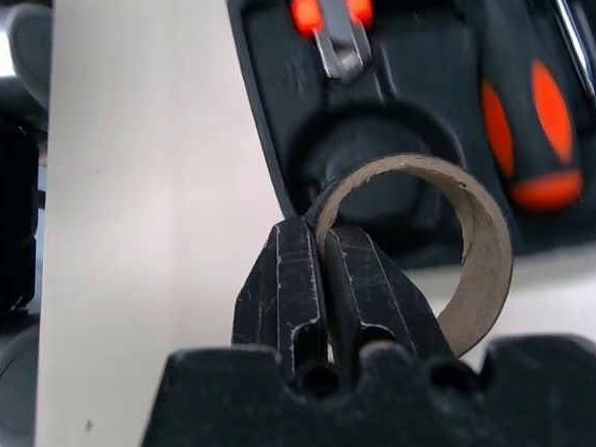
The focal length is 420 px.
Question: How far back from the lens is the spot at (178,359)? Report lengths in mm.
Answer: roughly 60 mm

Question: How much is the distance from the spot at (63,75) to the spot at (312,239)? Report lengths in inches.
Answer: roughly 5.6 in

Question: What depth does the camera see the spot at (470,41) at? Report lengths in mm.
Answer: roughly 152 mm

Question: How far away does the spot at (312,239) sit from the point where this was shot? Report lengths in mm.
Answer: roughly 93 mm

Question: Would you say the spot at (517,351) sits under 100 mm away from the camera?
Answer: yep

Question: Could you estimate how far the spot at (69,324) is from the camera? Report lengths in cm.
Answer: roughly 15.1 cm

